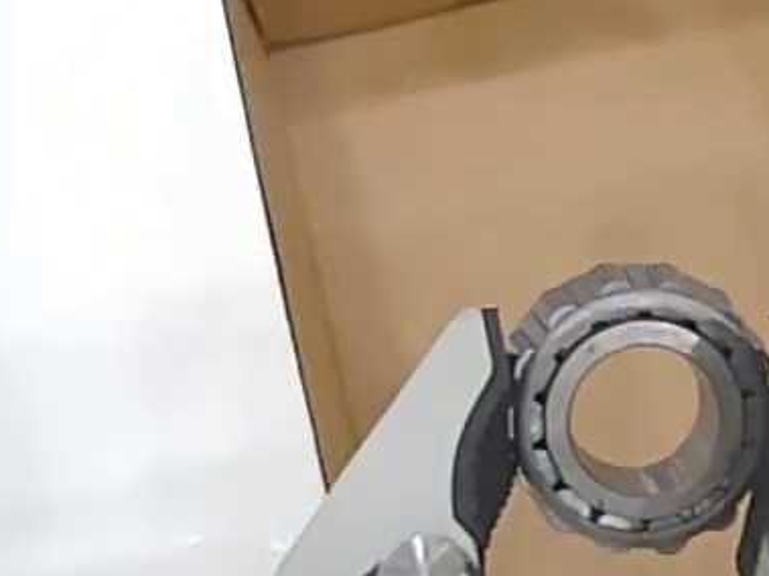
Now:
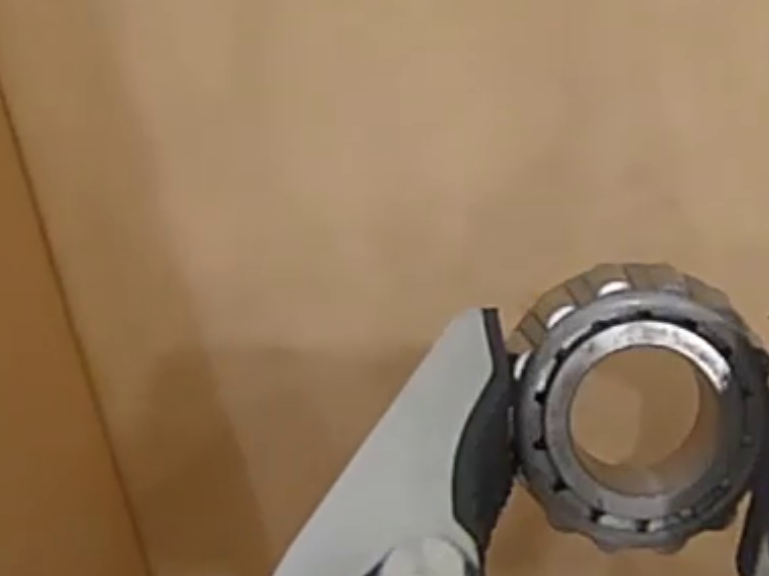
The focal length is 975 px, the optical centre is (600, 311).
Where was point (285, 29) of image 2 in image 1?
[476, 295]
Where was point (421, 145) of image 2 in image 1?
hidden
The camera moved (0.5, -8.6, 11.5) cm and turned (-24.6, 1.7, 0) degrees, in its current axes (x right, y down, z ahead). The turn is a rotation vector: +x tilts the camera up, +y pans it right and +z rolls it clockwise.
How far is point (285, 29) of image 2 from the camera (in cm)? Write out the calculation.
Same point in image 1: (476, 295)
Lens distortion: small
Without the rotation = (476, 295) rotated by (24.6, -1.7, 0) degrees = (431, -156)
Disparity in y = -156 - 29 = -185 px
Pixels from centre = -156 - 311 = -467 px
Depth = (focal length · move down - pixels from centre · move ahead) / disparity = (975 · (-8.6) - (-467) · 11.5) / (-185) = (-8385 - (-5370.5)) / (-185) = -3014.5 / (-185) = 16.3 cm
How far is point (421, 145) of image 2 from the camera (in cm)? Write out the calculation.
Same point in image 1: hidden, so can't triangulate
Depth ≈ 16.5 cm
